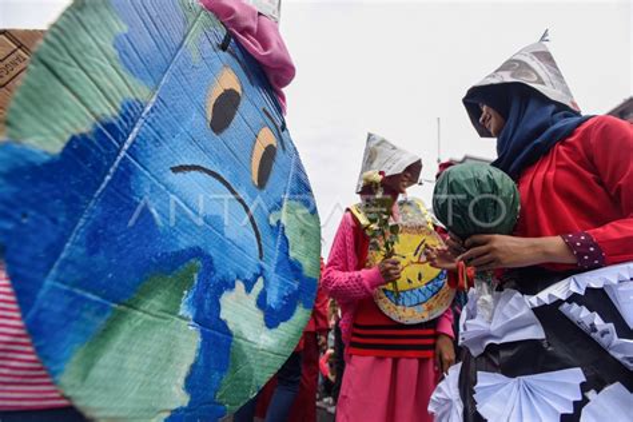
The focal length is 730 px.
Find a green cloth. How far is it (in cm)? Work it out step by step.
Location: (476, 200)
Edges: (433, 192), (518, 208)
Size in pixels = sqrt((518 - 433)**2 + (208 - 192)**2) = 86 px
Physical size ~ 19.6 cm
Distance from the camera = focal length * physical size / size in pixels = 730 * 19.6 / 86 = 166.4 cm
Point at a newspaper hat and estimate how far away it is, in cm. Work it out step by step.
Location: (524, 74)
Edges: (464, 102), (557, 68)
Size in pixels = sqrt((557 - 464)**2 + (102 - 68)**2) = 99 px
Physical size ~ 25.2 cm
Distance from the camera = focal length * physical size / size in pixels = 730 * 25.2 / 99 = 185.8 cm
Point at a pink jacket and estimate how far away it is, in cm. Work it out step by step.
Location: (357, 281)
Edges: (330, 254), (453, 337)
Size in pixels = sqrt((453 - 330)**2 + (337 - 254)**2) = 148 px
Physical size ~ 48.8 cm
Distance from the camera = focal length * physical size / size in pixels = 730 * 48.8 / 148 = 240.7 cm
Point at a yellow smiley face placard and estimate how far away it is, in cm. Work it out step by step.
Location: (414, 270)
Edges: (413, 199), (414, 322)
Size in pixels = sqrt((414 - 413)**2 + (322 - 199)**2) = 123 px
Physical size ~ 40.2 cm
Distance from the camera = focal length * physical size / size in pixels = 730 * 40.2 / 123 = 238.6 cm
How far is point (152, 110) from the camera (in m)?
1.321
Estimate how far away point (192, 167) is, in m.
1.419
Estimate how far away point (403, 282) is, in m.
2.371
